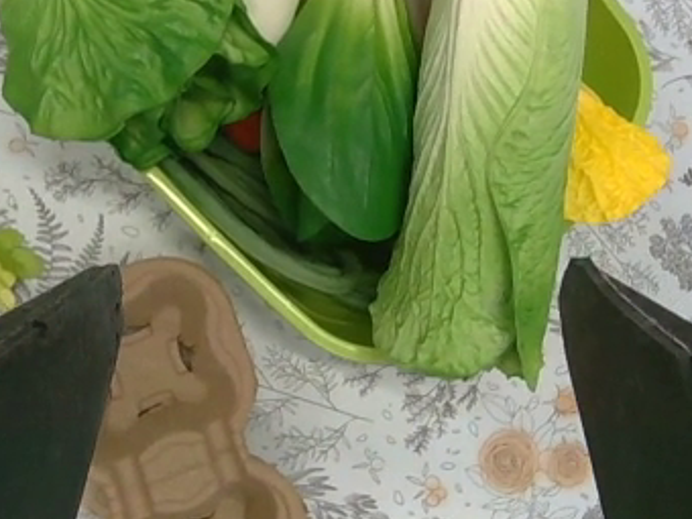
Please give distance of the cardboard carrier located at x=186, y=499 from the spot at x=432, y=228. (Unit: cm)
Answer: 18.3
Please give distance of the green vegetable tray located at x=613, y=62 from the spot at x=296, y=161. (Unit: cm)
Answer: 22.9
Please give distance of the spot at x=593, y=33 from the spot at x=572, y=27. (Unit: cm)
Answer: 12.3
Please give distance of the spot at x=542, y=163 from the spot at x=294, y=218. (Unit: cm)
Answer: 13.4
